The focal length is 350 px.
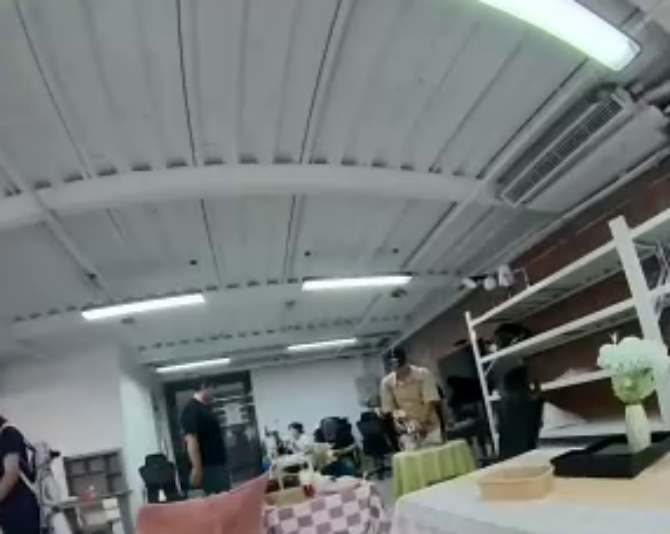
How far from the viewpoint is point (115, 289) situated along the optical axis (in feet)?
12.256

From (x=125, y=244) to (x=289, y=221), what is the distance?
1.461 meters

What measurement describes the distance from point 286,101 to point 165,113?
70.5cm

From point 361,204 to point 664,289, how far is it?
8.093 feet

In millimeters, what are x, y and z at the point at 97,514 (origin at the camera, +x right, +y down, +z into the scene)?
(-3291, 2840, 3558)

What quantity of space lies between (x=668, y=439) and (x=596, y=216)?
2.852 metres

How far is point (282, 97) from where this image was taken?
86.06 inches

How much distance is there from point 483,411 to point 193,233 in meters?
3.637

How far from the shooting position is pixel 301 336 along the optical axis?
18.736ft

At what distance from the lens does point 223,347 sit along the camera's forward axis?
5514 mm

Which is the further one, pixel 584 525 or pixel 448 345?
pixel 448 345

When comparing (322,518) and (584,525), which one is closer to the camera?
(584,525)

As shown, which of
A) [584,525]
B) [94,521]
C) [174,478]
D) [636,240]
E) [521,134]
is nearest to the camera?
[584,525]

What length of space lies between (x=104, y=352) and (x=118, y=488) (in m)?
1.883

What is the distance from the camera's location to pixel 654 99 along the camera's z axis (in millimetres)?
1812

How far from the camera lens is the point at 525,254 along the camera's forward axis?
3.617 m

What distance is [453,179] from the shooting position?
2974 millimetres

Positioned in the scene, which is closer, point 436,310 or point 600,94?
point 600,94

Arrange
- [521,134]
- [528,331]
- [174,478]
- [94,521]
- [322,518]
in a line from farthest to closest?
[174,478]
[94,521]
[528,331]
[521,134]
[322,518]

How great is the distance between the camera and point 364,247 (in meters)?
3.974

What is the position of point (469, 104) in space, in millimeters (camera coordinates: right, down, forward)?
(837, -1130, 2309)

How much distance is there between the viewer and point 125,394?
4701mm

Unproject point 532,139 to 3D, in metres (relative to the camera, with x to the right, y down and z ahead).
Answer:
(1.485, -1.099, 2.611)
